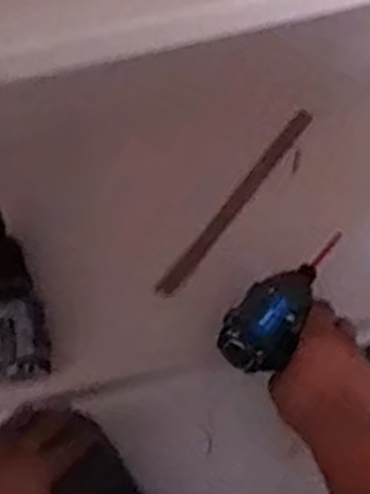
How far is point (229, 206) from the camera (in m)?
0.857
